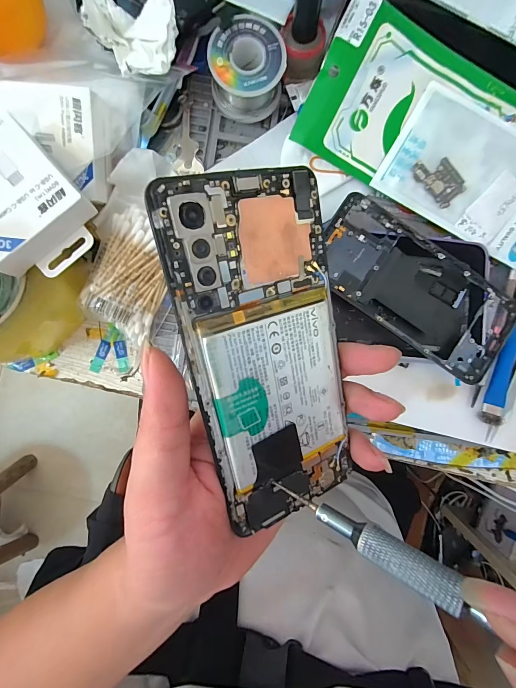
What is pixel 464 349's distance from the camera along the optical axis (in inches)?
9.76

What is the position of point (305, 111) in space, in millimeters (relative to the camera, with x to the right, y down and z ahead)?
(36, -174, 243)

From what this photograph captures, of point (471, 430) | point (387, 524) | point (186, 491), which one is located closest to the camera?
point (186, 491)

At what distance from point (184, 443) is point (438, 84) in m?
0.30

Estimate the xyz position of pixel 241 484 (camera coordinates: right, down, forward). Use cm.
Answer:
(-0.7, 6.2, 14.4)

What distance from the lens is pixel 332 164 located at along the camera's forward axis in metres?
0.26

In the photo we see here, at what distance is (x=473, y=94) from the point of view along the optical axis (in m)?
0.24

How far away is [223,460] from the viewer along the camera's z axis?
139 mm

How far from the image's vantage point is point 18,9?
21.0 cm

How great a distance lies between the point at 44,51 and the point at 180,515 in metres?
0.33

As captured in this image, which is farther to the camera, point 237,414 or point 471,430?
point 471,430

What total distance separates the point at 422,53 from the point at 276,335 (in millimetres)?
249

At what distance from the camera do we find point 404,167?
254 mm

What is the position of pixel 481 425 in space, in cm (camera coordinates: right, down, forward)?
(18.0, 6.6, 26.2)

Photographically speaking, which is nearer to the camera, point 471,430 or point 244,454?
point 244,454

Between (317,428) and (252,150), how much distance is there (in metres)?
0.22

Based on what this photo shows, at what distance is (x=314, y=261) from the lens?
14.4 centimetres

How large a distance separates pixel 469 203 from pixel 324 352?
20.6 centimetres

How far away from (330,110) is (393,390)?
220 mm

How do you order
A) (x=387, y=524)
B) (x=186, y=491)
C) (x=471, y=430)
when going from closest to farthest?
(x=186, y=491), (x=471, y=430), (x=387, y=524)

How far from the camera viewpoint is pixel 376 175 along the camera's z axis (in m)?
0.26

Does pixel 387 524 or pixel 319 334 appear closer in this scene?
pixel 319 334

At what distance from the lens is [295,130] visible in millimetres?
248
